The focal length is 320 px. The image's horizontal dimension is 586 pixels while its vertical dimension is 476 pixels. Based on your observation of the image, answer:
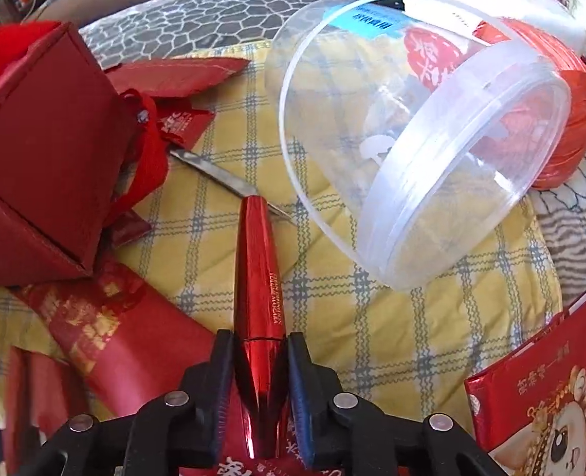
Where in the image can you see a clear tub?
[421, 130]

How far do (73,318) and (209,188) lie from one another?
110 mm

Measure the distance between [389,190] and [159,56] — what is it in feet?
1.014

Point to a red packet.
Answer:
[575, 408]

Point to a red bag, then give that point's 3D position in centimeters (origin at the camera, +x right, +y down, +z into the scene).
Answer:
(25, 156), at (-11.7, -3.9, 10.0)

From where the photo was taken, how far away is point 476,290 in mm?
144

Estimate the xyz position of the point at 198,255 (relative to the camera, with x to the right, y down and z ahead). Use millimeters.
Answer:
(-50, 9, 164)

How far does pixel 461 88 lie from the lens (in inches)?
2.54

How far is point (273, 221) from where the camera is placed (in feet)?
0.558

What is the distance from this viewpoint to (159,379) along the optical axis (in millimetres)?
124

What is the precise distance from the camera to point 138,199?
158 millimetres

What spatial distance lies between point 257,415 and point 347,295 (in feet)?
0.235

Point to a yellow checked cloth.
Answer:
(421, 326)

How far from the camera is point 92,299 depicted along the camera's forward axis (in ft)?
0.464

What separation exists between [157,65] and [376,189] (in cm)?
24.6

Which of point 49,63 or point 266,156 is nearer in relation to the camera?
point 49,63

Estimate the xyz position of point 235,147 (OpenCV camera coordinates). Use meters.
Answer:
(-0.036, -0.059, 0.197)

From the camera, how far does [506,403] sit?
0.288 feet

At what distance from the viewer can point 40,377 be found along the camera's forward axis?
11.2 cm

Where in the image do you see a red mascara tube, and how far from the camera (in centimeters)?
[257, 305], 12.5 centimeters

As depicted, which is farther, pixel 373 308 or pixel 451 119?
pixel 373 308
